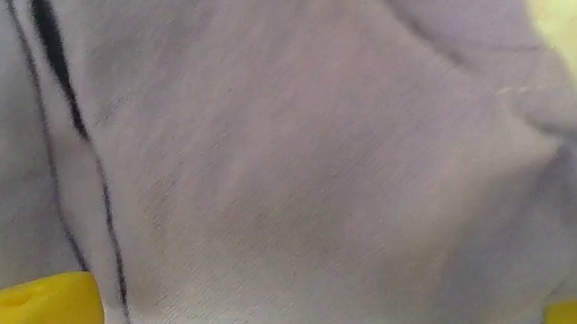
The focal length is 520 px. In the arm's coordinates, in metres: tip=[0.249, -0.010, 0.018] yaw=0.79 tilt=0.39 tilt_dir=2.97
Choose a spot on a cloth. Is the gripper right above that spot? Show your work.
Cloth: pixel (328, 177)
Where the gripper would land: (325, 298)
Error right in the image ≈ 0.000 m
Error up in the image ≈ 0.023 m
Image right, in the arm's axes = (cos(yaw), sin(yaw)) = (cos(0.79), sin(0.79)) = (0.704, 0.710)
Image up, in the arm's axes = (-sin(yaw), cos(yaw)) = (-0.710, 0.704)
Move = error right × image right + error up × image up = 0.000 × (0.704, 0.710) + 0.023 × (-0.710, 0.704) = (-0.016, 0.016) m
Goal = tip + move = (0.249, -0.010) + (-0.016, 0.016) = (0.233, 0.006) m
Length of the move = √((-0.016)² + 0.016²) = 0.023 m
Lined up (within 0.02 m)? 0.023 ≥ 0.02, so no
